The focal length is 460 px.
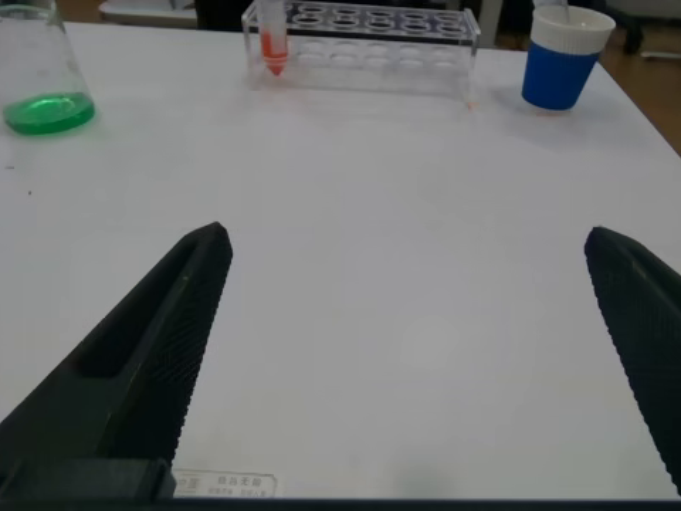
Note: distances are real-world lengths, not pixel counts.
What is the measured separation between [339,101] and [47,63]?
261 mm

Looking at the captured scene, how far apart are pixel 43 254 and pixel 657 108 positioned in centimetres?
256.2

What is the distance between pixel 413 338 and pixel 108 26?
62.4 cm

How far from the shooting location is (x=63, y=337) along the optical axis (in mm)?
275

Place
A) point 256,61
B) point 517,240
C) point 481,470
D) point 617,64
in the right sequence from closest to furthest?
point 481,470 → point 517,240 → point 256,61 → point 617,64

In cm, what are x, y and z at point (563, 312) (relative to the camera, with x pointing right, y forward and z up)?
(14.5, 28.7, -3.7)

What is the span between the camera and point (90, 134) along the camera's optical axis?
440 millimetres

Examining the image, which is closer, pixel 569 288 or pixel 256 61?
pixel 569 288

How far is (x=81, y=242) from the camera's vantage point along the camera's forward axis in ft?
1.095

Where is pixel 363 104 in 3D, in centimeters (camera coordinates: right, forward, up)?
(2.6, 49.3, 16.1)

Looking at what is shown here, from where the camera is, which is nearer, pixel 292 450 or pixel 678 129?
pixel 292 450

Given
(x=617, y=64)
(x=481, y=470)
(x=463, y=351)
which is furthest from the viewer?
(x=617, y=64)

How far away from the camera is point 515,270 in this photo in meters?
0.315

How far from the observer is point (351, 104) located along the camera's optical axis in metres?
0.492

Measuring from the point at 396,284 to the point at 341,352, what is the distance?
65 millimetres

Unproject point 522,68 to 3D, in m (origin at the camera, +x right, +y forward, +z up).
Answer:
(0.233, 0.571, 0.238)

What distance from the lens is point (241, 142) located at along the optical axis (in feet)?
1.416

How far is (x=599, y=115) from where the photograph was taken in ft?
1.581

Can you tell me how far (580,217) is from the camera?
357mm

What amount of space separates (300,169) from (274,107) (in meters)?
0.119

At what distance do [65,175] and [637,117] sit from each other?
0.563 m

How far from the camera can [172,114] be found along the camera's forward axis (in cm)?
47.0

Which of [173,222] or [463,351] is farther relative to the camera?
[173,222]
